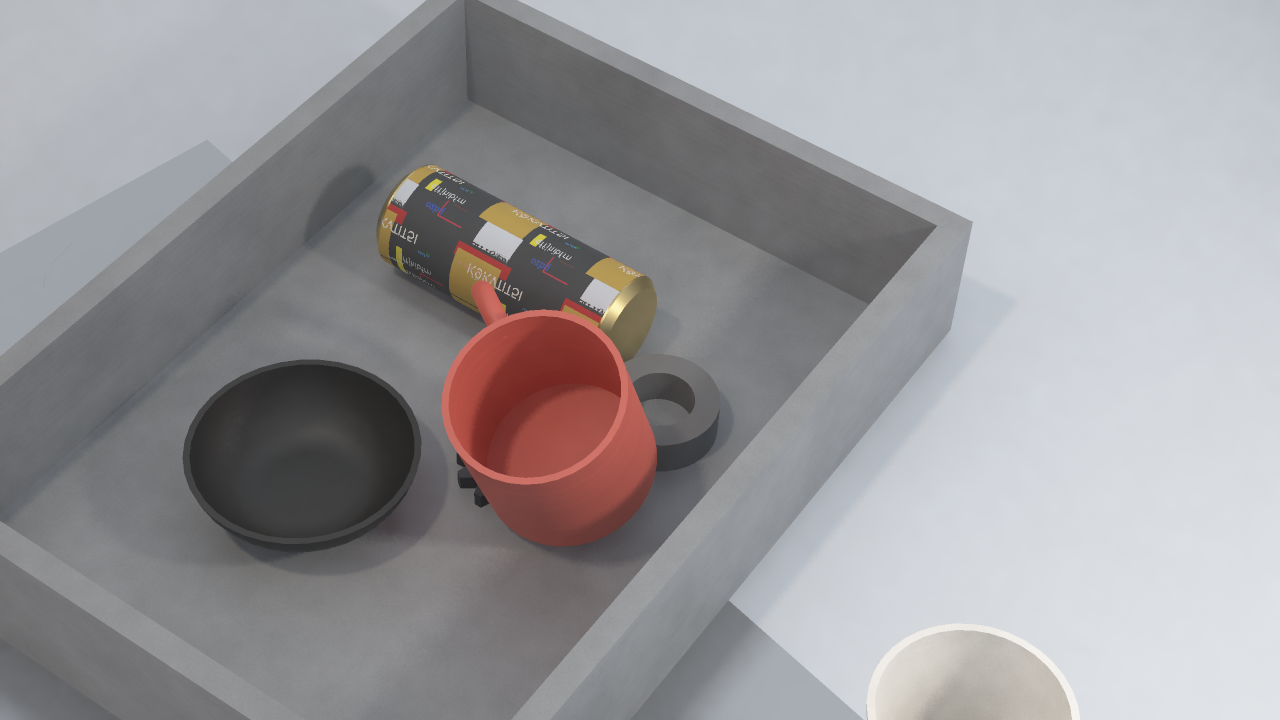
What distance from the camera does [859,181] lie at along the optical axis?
1071 millimetres

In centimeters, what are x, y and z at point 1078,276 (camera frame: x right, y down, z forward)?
(22.1, -4.2, 114.3)

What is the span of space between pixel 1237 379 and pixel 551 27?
14.91 inches

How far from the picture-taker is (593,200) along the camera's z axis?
3.801 feet

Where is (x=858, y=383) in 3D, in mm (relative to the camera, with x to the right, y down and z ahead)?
(98, 11, 1018)

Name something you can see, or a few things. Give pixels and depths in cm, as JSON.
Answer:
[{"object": "bowl", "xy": [302, 455], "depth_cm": 103.8}]

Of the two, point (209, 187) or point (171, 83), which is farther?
point (171, 83)

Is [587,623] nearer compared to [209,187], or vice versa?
[587,623]

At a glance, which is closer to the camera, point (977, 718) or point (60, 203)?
point (977, 718)

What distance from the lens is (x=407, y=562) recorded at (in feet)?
3.298

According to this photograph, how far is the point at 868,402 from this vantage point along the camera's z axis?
104.7 centimetres

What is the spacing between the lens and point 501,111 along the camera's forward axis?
1.194m

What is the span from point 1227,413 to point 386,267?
414 millimetres

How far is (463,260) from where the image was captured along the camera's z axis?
1.070 meters

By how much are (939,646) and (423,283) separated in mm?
359

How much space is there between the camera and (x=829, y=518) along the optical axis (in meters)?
1.037

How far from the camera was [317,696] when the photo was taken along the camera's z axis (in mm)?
958

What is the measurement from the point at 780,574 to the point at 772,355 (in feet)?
0.411
